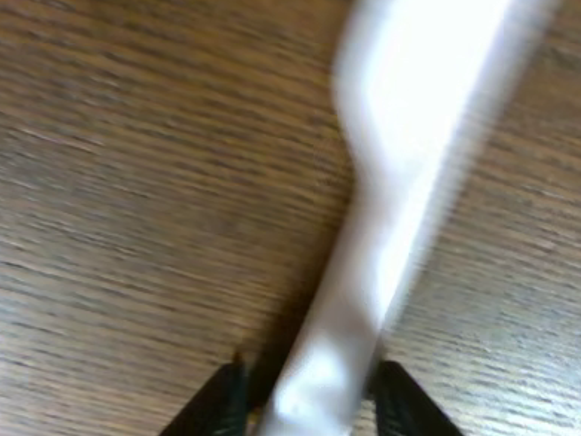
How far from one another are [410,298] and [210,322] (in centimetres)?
3.9

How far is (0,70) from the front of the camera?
8.3 cm

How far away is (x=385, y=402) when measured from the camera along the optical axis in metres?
0.082

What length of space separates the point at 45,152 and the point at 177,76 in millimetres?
27

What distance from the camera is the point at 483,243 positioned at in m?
0.091

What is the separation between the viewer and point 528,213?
0.292 ft

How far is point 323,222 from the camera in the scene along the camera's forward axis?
9.0 cm

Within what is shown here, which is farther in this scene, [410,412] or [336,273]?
[336,273]

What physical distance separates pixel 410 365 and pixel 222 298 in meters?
0.041

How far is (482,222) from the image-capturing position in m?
0.090

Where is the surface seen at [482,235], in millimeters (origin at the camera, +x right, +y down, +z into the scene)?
(37, 3, 90)

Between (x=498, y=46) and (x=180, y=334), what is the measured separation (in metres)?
0.079

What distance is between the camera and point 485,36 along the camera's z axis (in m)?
0.081

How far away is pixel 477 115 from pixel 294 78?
3.3cm

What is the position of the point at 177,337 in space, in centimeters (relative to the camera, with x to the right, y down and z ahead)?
(-2.2, 2.3, 9.6)

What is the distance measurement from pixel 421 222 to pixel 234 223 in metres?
0.035

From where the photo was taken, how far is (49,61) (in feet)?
0.271

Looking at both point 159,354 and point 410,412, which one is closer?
point 410,412

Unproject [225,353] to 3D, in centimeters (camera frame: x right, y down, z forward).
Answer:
(-1.3, 2.7, 9.7)

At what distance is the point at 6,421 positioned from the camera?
10.1 cm

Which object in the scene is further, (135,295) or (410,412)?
(135,295)
